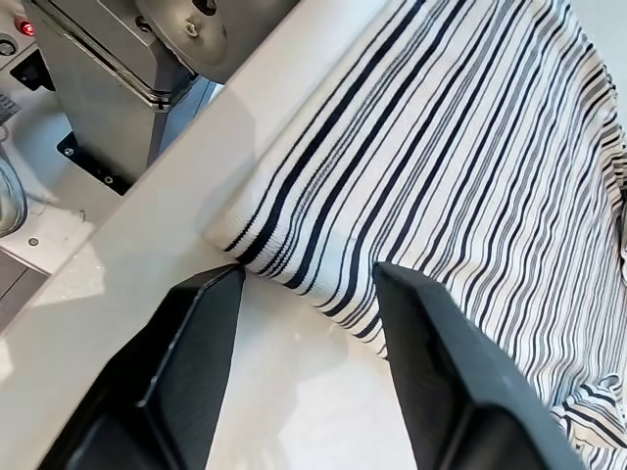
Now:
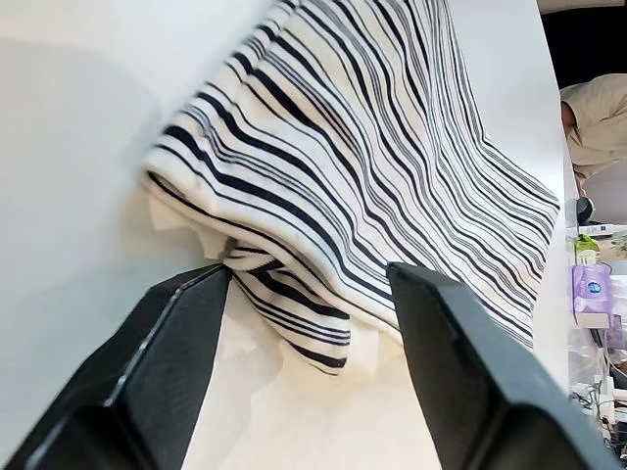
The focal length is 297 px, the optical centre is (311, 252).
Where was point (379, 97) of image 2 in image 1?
moved
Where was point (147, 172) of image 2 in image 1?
moved
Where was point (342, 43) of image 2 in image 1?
moved
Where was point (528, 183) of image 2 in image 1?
out of view
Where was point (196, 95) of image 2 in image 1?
moved
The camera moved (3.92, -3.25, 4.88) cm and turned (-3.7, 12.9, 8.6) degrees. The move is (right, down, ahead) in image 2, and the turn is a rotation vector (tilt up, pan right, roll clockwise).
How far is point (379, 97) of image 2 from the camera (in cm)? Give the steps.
In image 1: it moved, so can't triangulate
Depth by eye ≈ 13.9 cm
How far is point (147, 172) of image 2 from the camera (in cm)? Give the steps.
In image 1: it moved, so can't triangulate
Depth by eye ≈ 8.1 cm
